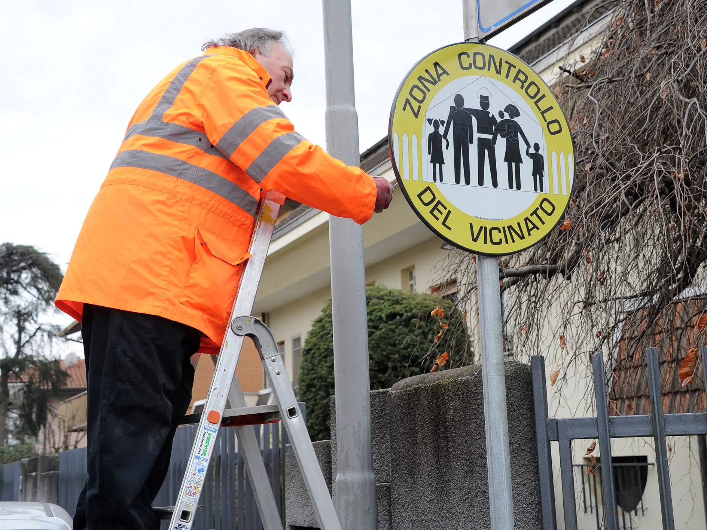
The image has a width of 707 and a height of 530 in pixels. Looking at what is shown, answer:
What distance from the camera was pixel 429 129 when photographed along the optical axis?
7.76 feet

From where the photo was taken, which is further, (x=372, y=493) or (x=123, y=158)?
(x=372, y=493)

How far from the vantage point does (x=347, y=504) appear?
10.9 feet

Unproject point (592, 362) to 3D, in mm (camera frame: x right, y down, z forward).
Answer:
(783, 320, 2659)

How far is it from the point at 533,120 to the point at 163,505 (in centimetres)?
511

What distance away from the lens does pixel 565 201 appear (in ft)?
8.19

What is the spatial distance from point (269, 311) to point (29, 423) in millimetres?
9769

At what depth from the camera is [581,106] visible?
419cm

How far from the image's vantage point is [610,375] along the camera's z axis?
12.2 ft

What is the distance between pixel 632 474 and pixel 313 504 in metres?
5.85

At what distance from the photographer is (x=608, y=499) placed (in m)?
2.60

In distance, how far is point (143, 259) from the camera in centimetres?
251

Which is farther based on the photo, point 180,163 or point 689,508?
point 689,508

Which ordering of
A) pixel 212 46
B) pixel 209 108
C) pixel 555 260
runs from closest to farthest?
pixel 209 108 → pixel 212 46 → pixel 555 260

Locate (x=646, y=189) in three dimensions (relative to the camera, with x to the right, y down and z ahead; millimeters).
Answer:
(1295, -334, 3574)

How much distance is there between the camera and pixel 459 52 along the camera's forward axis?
2.45 meters

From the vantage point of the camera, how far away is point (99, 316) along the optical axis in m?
2.57

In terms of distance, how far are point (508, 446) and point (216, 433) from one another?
87 cm

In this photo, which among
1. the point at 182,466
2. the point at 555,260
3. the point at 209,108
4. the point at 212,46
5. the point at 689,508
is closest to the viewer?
the point at 209,108

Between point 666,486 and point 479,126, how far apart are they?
1.24 metres

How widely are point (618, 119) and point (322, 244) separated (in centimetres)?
942

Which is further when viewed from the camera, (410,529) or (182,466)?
(182,466)

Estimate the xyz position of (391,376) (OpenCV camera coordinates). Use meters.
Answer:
(0.34, 1.00, 7.29)
